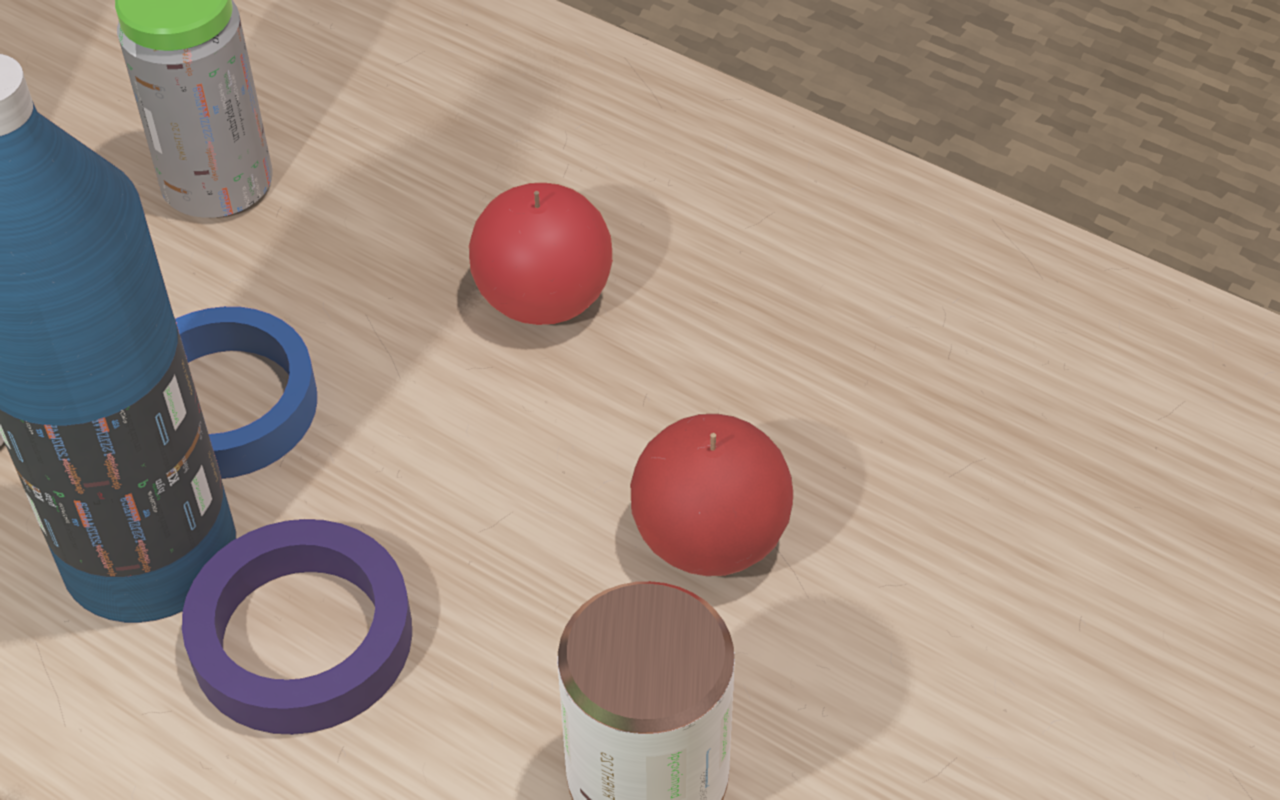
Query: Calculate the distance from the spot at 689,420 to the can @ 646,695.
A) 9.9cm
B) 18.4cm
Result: B
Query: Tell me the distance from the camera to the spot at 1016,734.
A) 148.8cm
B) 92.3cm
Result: B
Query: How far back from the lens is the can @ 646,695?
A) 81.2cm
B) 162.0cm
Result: A
